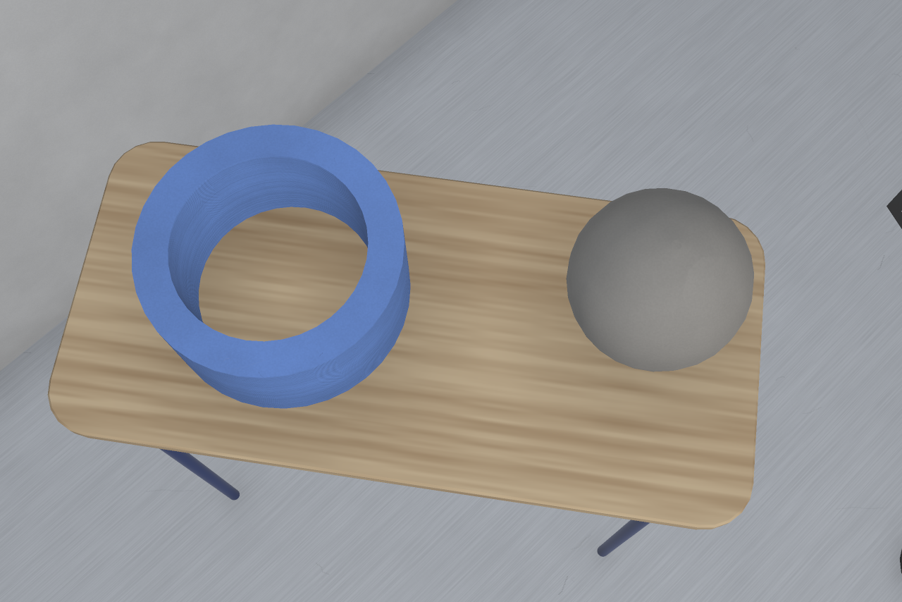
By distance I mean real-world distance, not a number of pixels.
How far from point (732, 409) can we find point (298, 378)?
0.572 ft

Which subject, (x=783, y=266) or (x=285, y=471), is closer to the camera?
(x=285, y=471)

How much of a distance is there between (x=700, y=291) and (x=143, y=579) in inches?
16.46

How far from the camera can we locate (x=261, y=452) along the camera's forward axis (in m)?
0.411

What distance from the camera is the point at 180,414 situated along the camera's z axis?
0.417 m

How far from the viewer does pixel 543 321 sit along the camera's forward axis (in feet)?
1.406

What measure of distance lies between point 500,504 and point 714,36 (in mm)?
374

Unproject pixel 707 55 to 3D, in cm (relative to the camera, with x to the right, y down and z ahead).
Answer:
(18.6, -17.8, 74.3)

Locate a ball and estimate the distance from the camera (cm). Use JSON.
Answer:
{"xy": [660, 280], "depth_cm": 36.2}

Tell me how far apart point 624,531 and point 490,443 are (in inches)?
5.81

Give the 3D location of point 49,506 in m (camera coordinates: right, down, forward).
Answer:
(-0.250, 0.128, 0.641)

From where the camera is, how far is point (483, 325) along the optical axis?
0.428 m

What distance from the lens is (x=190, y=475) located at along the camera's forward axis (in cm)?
64.6

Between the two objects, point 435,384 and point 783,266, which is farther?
point 783,266

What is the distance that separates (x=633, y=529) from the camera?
19.74 inches

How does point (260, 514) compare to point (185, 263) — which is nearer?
point (185, 263)

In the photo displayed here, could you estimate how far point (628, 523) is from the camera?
0.511 meters

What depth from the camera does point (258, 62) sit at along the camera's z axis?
0.630 m
